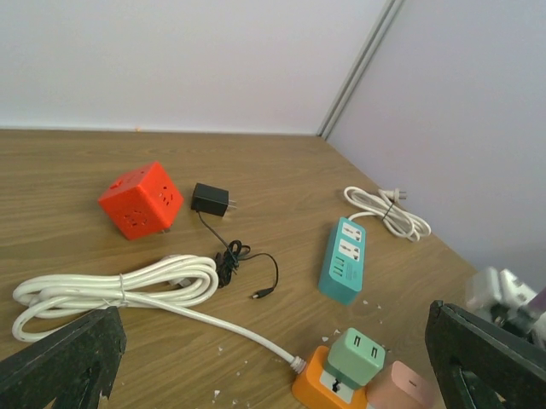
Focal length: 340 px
If this photo were flipped upside down, would the teal power strip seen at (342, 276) appear below the plug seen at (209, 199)?
no
If this photo were printed as a transparency, would the cube seen at (142, 202) appear on the right or left when viewed face-up?
left
If the teal power strip and the plug are sorted by x with reverse=False, which ends up last, the plug or the teal power strip?
the teal power strip
Should I tell a person facing the camera to turn to their right from the plug to find the teal power strip?
no
